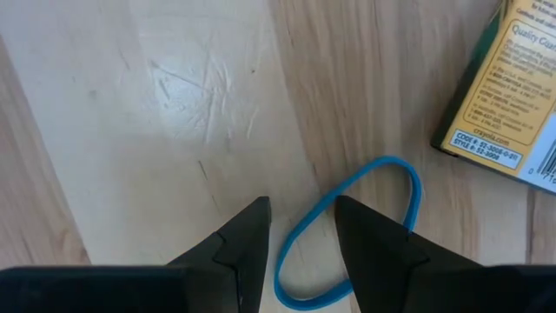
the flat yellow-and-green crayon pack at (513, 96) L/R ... right
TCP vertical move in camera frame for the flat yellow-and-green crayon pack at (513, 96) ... up
